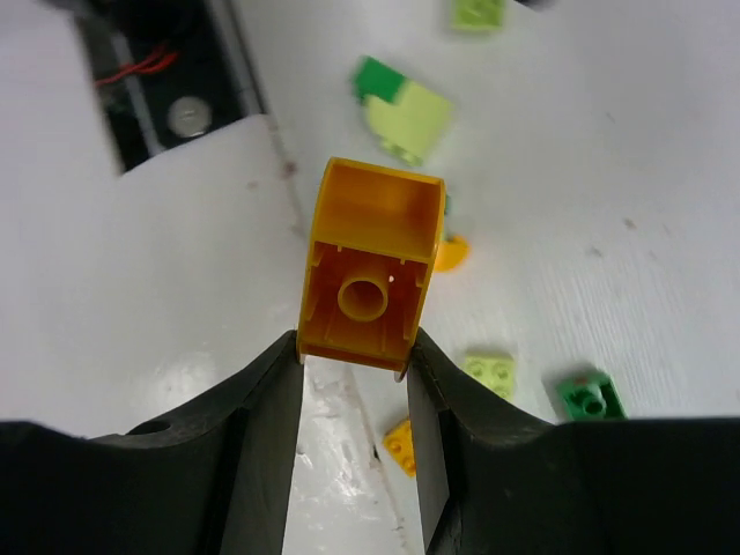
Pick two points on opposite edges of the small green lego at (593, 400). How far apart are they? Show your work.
True span: about 3.2 cm
Edge pixels: (566, 411), (615, 392)
Span in the image = sqrt((615 - 566)^2 + (411 - 392)^2) = 53 px
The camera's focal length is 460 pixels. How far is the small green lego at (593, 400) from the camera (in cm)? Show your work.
Depth = focal length * true span / span in the image = 460 * 3.2 / 53 = 27.8 cm
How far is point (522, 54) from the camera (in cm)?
29.7
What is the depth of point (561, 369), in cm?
30.4
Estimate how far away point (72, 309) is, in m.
0.363
